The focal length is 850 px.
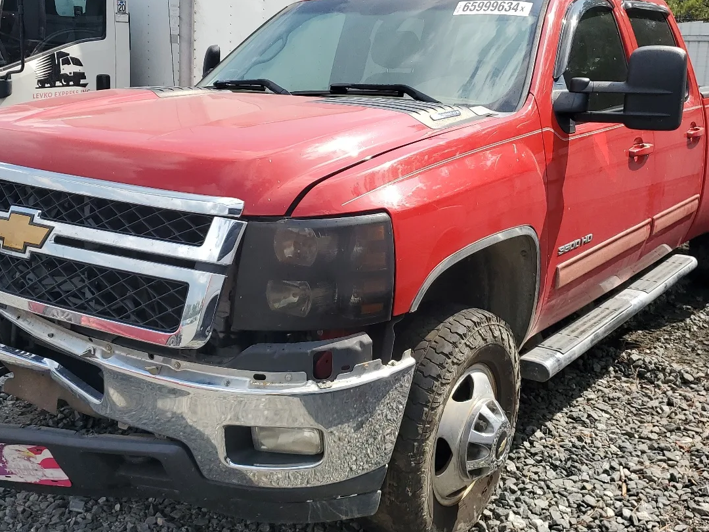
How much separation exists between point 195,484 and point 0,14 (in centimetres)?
604

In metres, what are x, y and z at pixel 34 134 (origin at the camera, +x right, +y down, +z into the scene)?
(-1.05, -0.43, 2.74)

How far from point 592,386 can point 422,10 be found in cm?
216

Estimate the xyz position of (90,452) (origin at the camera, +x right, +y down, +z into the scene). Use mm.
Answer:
(-740, 523, 2368)

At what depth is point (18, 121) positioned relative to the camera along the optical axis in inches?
114

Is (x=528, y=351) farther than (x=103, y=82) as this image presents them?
No

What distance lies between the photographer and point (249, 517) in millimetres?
2427

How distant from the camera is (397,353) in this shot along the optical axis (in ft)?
8.97

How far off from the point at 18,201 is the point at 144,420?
0.84 metres

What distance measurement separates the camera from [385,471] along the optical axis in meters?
2.59

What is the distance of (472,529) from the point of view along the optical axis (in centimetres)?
322

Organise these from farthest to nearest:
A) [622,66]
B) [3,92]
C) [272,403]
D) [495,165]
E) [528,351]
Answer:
1. [3,92]
2. [622,66]
3. [528,351]
4. [495,165]
5. [272,403]

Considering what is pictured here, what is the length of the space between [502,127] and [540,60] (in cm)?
56

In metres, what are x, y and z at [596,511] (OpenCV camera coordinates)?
(0.94, 0.96, 3.38)

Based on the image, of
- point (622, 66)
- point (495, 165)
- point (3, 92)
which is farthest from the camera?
point (3, 92)

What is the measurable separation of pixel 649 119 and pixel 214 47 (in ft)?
8.44

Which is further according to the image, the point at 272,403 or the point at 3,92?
the point at 3,92

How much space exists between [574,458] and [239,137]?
2.15m

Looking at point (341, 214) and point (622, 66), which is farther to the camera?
point (622, 66)

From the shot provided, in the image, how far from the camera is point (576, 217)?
3.61 meters

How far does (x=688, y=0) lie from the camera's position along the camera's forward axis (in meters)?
25.8

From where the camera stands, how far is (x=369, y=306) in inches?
94.8

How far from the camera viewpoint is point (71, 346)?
8.27 ft
